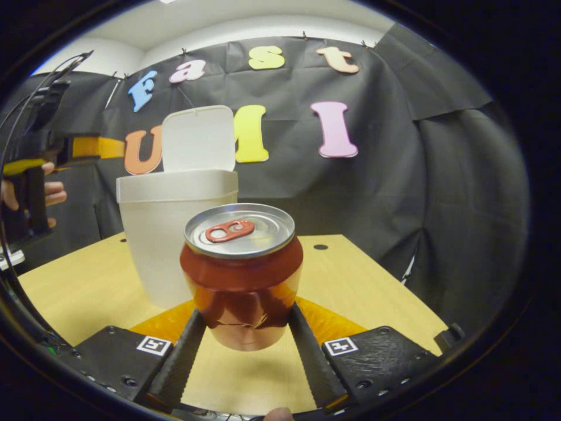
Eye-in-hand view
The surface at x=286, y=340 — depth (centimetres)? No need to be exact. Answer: 24cm
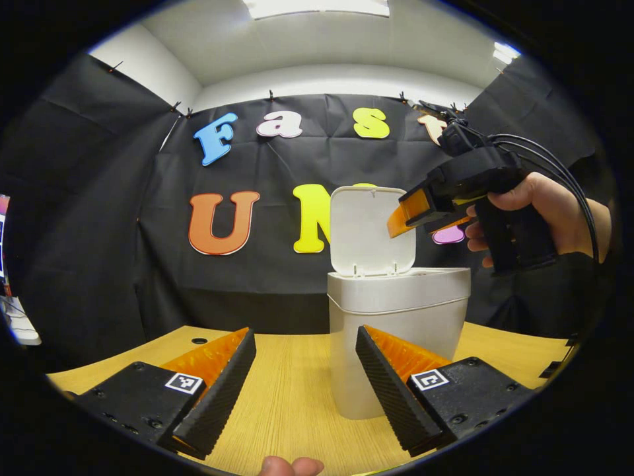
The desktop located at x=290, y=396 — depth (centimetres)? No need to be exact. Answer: 28cm
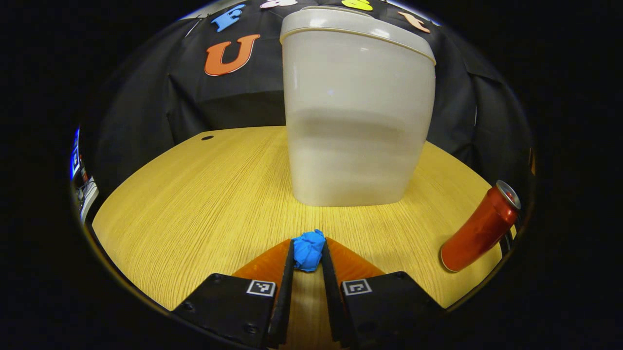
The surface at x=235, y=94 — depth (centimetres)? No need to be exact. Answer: 54cm
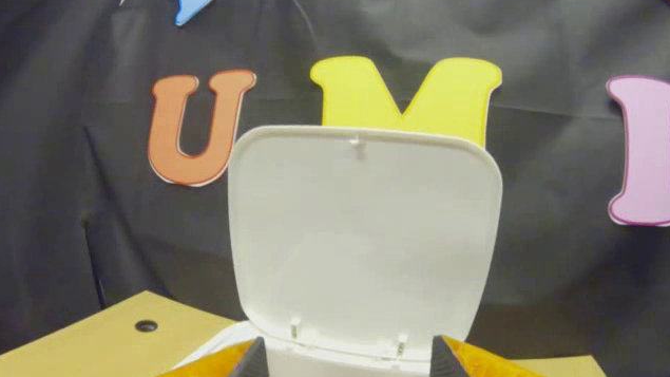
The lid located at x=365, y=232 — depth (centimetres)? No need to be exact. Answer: 22cm
